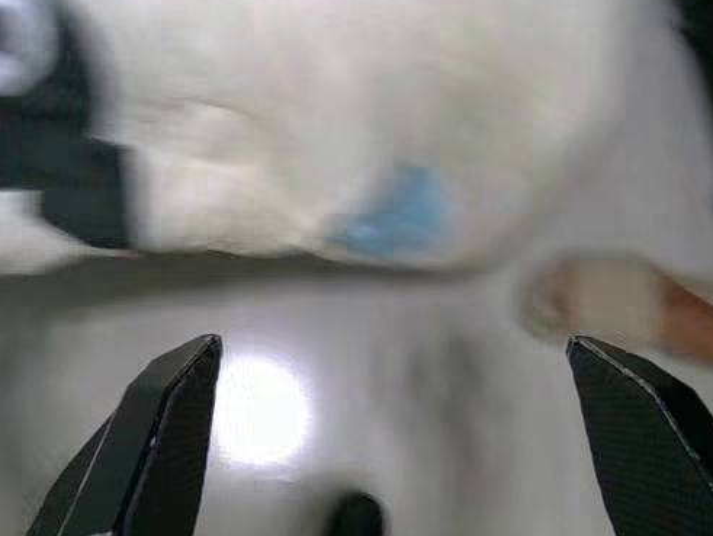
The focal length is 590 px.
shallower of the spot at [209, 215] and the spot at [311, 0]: The spot at [311, 0]
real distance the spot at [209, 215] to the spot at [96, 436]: 27.5 centimetres
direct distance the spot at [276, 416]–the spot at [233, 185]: 38.7 centimetres
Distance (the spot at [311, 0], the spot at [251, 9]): 2.9 centimetres
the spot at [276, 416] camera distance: 65.0 centimetres
